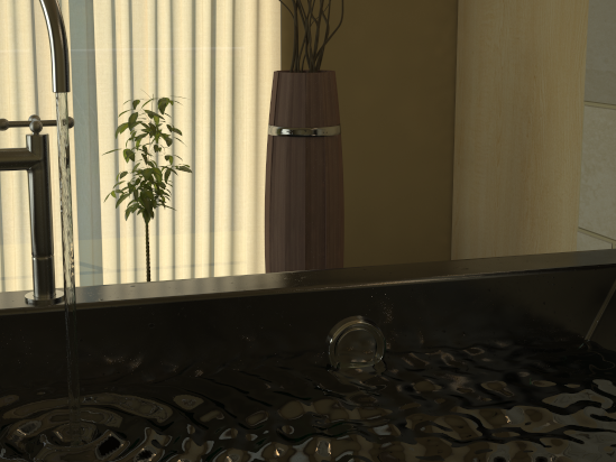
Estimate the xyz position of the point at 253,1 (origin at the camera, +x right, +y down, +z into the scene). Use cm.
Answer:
(-20, -81, 350)

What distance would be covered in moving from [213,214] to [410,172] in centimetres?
79

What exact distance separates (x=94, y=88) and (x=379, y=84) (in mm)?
1064

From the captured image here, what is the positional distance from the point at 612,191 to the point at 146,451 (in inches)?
59.8

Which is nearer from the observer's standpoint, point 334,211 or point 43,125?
point 43,125

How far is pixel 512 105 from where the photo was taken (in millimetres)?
3414

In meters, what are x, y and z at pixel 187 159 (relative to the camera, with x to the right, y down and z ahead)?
(-0.43, -0.26, 3.55)

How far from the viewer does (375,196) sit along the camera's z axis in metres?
3.82

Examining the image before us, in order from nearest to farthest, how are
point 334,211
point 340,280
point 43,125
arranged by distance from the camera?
point 43,125 → point 340,280 → point 334,211

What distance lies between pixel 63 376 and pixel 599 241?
1.48 m

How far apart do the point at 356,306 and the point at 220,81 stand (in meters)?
2.19

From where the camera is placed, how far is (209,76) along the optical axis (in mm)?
3512

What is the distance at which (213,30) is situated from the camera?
346 centimetres

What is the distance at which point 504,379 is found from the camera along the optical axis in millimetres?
1377

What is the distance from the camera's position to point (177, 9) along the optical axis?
11.2 feet

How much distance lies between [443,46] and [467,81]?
171mm

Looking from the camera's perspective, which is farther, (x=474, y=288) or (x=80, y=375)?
(x=474, y=288)

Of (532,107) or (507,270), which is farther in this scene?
(532,107)

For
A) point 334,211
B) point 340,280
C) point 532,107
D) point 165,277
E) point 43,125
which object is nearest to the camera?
point 43,125

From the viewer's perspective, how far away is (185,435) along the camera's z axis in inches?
46.2

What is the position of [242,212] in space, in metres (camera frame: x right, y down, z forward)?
(-0.24, -0.07, 3.62)

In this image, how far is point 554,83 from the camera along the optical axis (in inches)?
124

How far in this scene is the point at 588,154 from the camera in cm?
241
